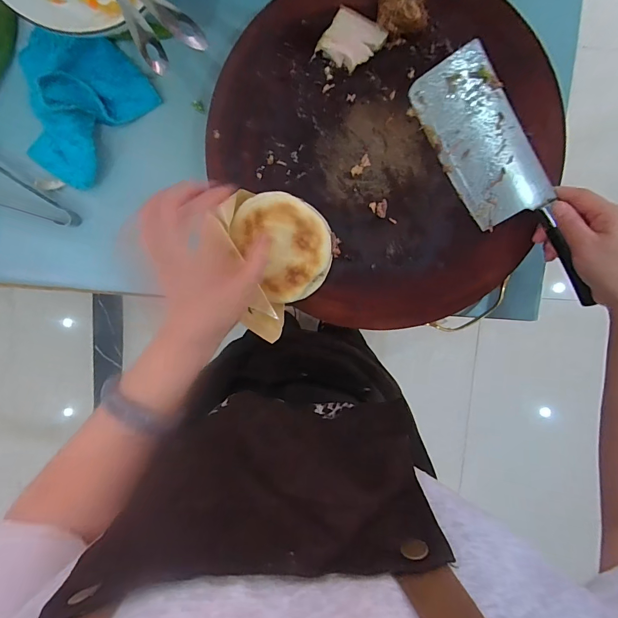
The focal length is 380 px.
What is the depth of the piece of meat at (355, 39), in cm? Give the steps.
Edges: (332, 20), (380, 49)
Actual span ≈ 5.8 cm
Span in pixels = sqrt((380 - 332)^2 + (49 - 20)^2) = 56 px
Distance from the camera = focal length * actual span / span in pixels = 380 * 5.8 / 56 = 39.4 cm
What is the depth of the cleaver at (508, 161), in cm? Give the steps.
Edges: (457, 49), (588, 306)
Actual span ≈ 31.1 cm
Span in pixels = sqrt((588 - 457)^2 + (306 - 49)^2) = 288 px
Distance from the camera = focal length * actual span / span in pixels = 380 * 31.1 / 288 = 41.0 cm
